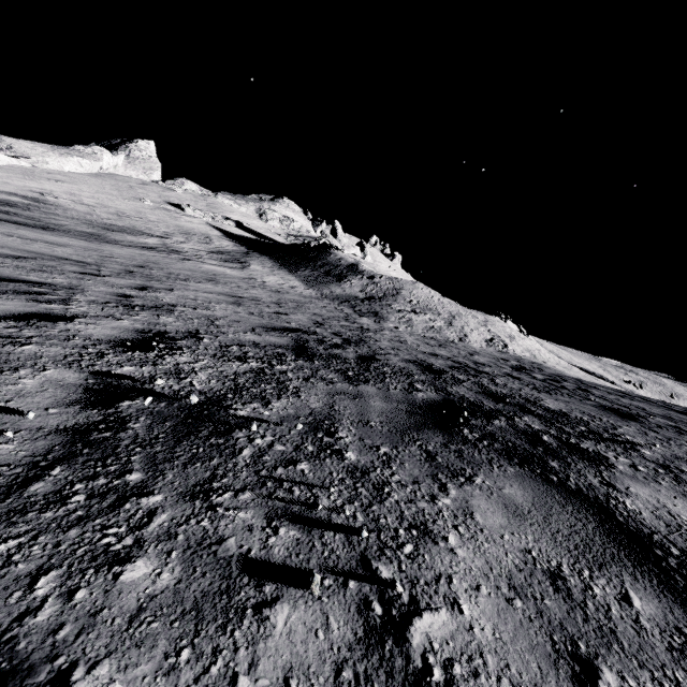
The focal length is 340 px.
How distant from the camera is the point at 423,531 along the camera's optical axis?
4.91 ft

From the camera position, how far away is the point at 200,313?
5.88 meters

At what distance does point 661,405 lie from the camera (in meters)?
8.99

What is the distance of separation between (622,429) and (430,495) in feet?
12.0

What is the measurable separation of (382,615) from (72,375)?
249 centimetres

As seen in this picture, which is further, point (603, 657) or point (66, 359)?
point (66, 359)

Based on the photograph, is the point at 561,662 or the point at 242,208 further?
the point at 242,208

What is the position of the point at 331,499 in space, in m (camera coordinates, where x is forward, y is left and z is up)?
(1.61, 0.06, -0.73)

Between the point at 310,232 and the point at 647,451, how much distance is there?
5133 cm

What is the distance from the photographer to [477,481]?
6.73ft

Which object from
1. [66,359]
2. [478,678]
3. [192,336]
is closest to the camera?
[478,678]

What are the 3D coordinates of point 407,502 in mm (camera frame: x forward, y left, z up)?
(1695, -315, -787)

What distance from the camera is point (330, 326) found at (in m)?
9.02

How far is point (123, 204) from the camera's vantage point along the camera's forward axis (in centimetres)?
2747

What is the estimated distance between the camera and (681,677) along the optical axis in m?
1.12

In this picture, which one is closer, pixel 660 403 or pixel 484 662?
pixel 484 662

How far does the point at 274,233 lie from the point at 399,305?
29234 mm

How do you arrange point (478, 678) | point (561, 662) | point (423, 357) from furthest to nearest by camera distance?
1. point (423, 357)
2. point (561, 662)
3. point (478, 678)

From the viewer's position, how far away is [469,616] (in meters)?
1.14

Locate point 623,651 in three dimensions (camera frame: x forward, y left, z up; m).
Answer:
(1.16, -0.94, -1.04)

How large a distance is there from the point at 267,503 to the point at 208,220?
38.1m

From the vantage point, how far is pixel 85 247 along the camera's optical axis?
11047 millimetres

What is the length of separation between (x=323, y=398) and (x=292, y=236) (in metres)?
43.7
